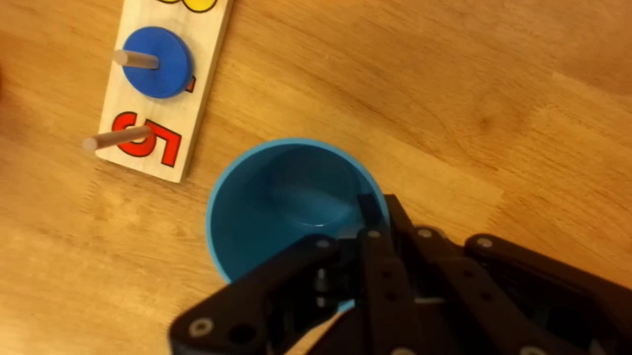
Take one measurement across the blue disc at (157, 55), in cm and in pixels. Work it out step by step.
True span ≈ 3.8 cm
Edges: (157, 97), (158, 27)
Apparent span = √((158 - 157)² + (97 - 27)²) = 70 px
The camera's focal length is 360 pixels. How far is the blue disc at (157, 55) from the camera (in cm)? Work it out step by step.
Distance = focal length · true span / apparent span = 360 · 3.8 / 70 = 19.5 cm
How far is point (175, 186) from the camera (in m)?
0.241
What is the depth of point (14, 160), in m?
0.240
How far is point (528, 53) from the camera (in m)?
0.213
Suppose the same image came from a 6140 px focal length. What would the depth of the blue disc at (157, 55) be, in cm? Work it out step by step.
Distance = focal length · true span / apparent span = 6140 · 3.8 / 70 = 333.3 cm
